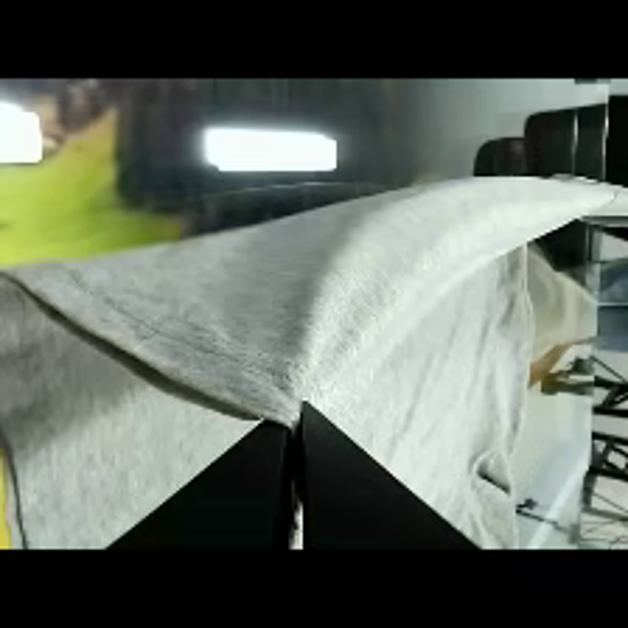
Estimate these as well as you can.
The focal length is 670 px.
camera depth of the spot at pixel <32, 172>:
0.248 meters
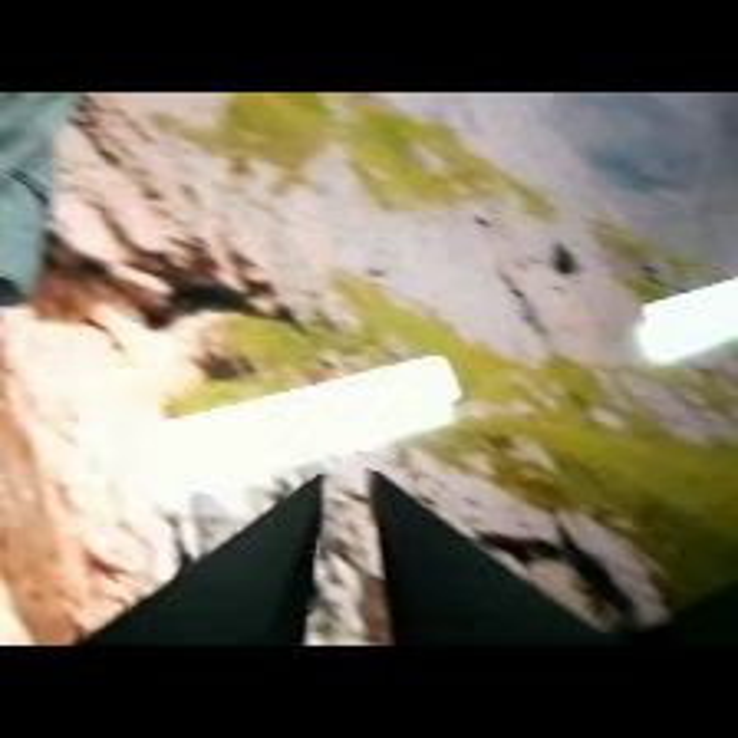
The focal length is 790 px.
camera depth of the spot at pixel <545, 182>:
0.611 meters
